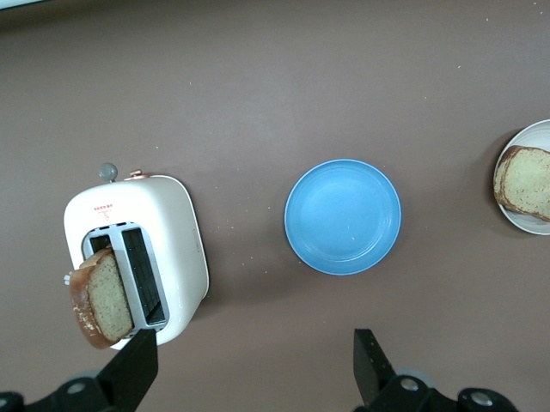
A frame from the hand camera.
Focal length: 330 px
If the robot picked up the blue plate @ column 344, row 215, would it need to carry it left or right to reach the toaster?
left

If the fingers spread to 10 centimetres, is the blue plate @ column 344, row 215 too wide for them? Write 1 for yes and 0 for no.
1

